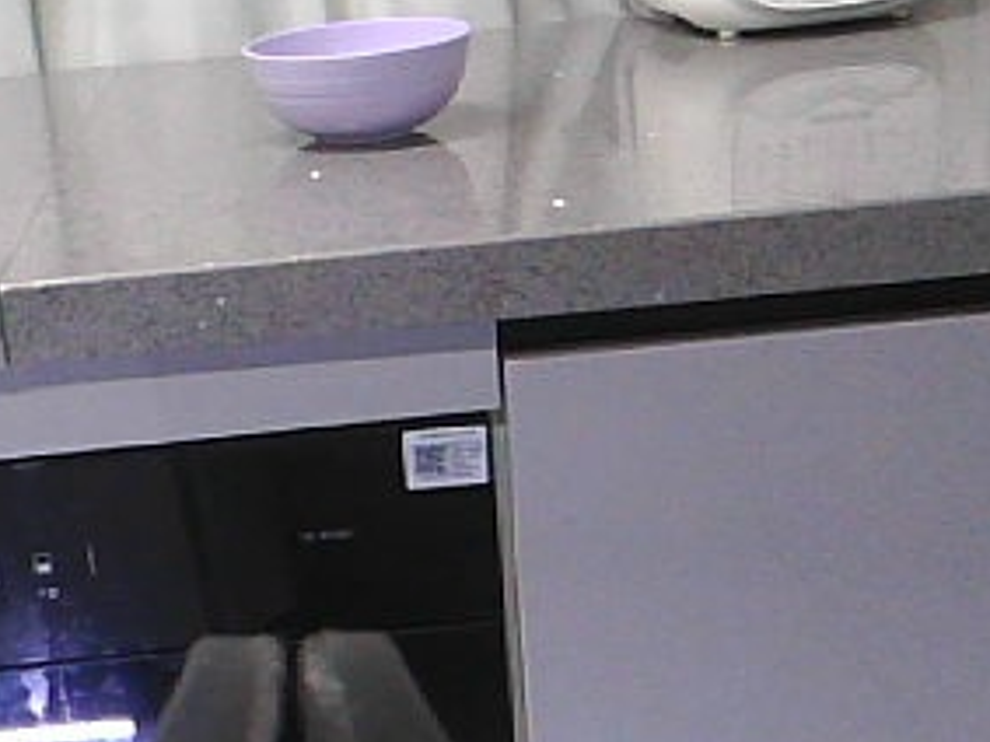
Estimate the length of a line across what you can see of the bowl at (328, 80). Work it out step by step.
Real size ≈ 11.5 cm
Endpoints: (257, 80), (460, 80)
Size in pixels = 460 − 257 = 203 px
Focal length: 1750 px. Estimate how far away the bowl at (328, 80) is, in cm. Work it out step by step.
Depth = focal length × real size / size in pixels = 1750 × 11.5 / 203 = 99.1 cm
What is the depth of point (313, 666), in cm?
11.2
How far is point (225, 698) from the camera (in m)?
0.105
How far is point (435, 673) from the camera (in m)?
0.881
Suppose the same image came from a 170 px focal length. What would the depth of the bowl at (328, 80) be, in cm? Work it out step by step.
Depth = focal length × real size / size in pixels = 170 × 11.5 / 203 = 9.6 cm
